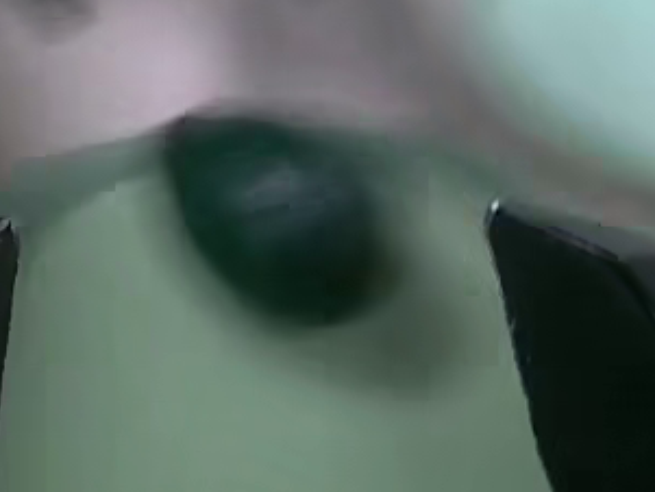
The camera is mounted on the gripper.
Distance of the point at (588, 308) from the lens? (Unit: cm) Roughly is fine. The camera is 8 centimetres from the point at (588, 308).
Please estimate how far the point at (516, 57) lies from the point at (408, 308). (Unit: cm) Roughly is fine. About 13 centimetres apart.
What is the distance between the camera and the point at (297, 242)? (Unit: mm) That's 213 millimetres.
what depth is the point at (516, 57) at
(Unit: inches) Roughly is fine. 13 inches.
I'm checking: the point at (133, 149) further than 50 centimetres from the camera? no
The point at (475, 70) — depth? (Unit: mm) Looks like 324 millimetres.
